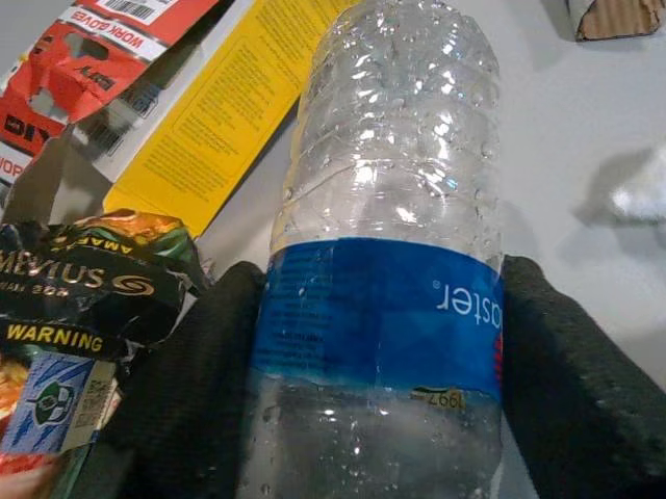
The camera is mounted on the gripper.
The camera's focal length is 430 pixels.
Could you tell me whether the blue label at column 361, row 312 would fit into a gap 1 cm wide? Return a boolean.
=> false
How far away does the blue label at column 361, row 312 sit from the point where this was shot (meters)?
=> 0.067 m
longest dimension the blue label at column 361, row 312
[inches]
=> 1.7 in
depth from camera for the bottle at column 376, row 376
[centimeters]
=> 6.4 cm
